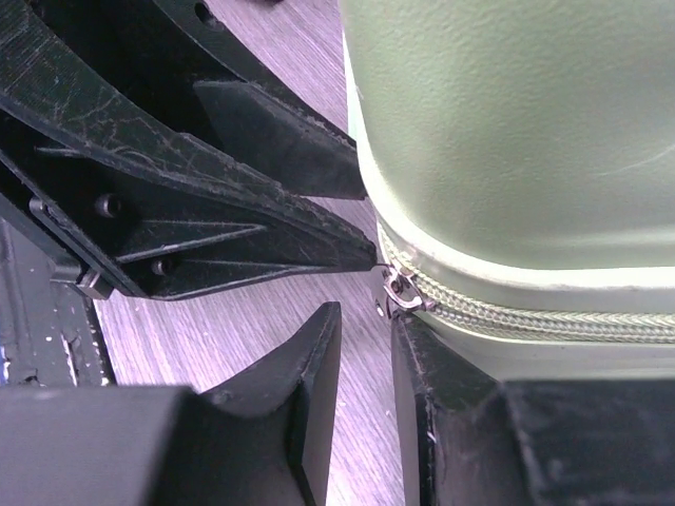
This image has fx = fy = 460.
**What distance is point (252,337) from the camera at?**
Somewhere near 0.26 m.

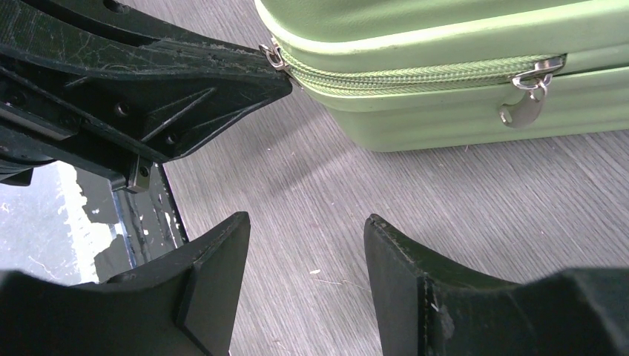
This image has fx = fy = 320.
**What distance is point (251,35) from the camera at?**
Somewhere near 0.32 m.

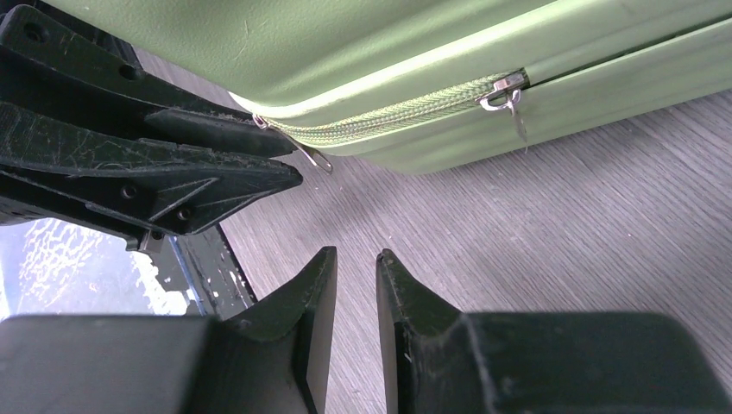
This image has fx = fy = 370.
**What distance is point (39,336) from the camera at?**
Somewhere near 0.03 m.

